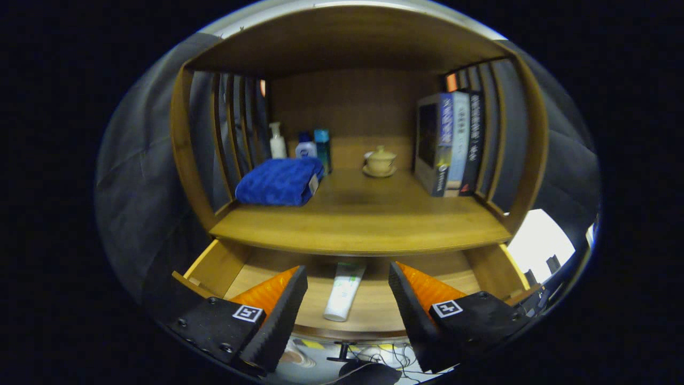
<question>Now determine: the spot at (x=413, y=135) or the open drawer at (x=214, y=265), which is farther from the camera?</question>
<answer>The spot at (x=413, y=135)</answer>
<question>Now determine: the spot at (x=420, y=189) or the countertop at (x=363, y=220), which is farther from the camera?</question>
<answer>The spot at (x=420, y=189)</answer>
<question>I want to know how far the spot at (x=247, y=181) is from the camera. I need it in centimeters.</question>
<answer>36.5 centimeters</answer>
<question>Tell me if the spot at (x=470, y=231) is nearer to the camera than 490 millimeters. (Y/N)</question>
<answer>Y</answer>
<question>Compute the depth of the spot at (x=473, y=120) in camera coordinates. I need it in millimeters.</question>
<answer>270 millimeters</answer>
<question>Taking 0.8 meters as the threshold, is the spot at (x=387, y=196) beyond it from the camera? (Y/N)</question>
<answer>N</answer>
